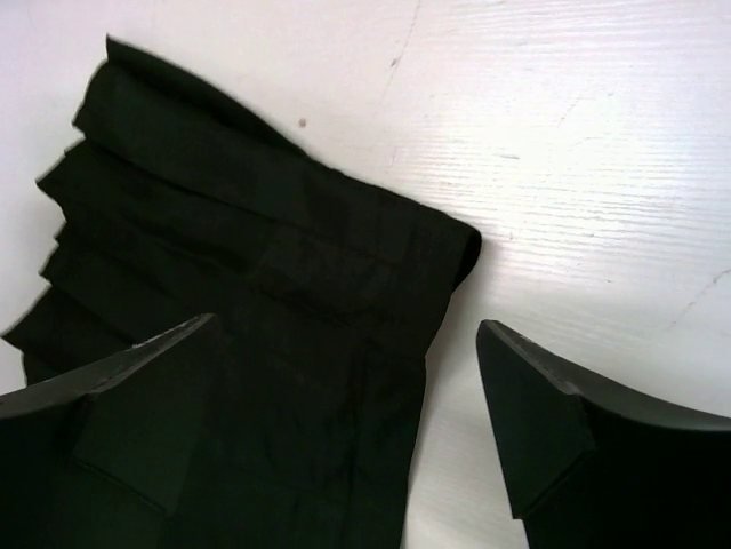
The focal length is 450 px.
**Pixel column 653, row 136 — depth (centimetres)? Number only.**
20.5

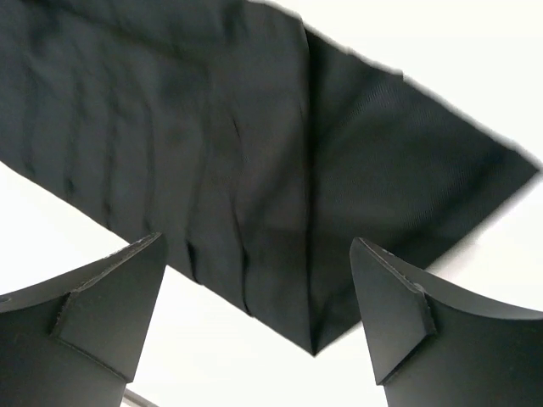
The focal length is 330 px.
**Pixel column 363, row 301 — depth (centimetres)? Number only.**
13.0

